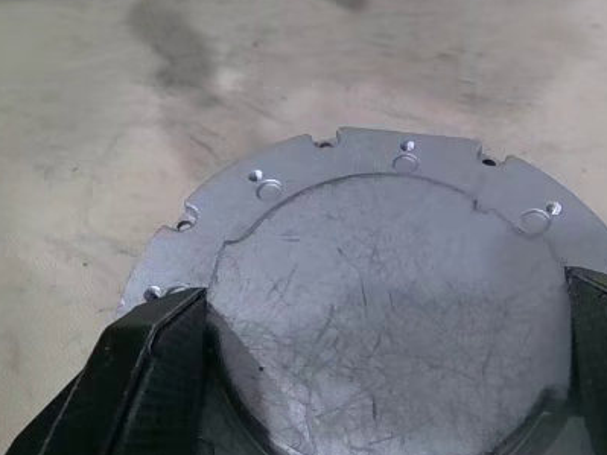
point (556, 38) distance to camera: 18.1 centimetres.
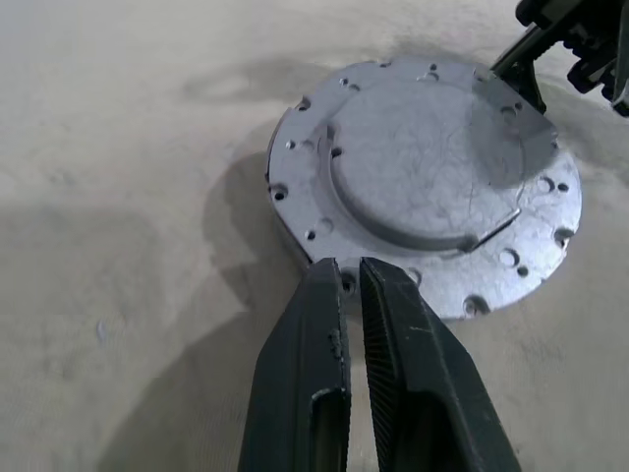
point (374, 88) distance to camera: 13.4 centimetres.
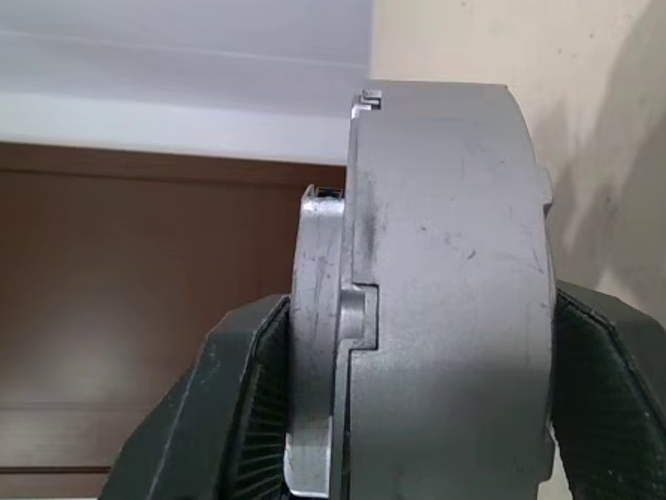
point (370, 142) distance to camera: 9.8 centimetres.
